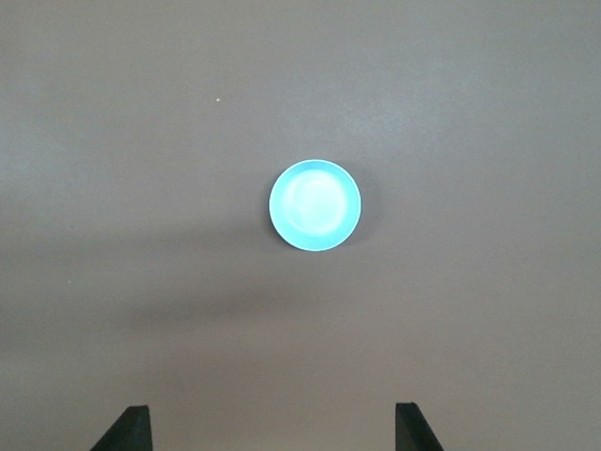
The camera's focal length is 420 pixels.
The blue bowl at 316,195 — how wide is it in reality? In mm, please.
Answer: 122 millimeters or so.
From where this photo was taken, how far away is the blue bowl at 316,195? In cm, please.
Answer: 57.1 centimeters from the camera.
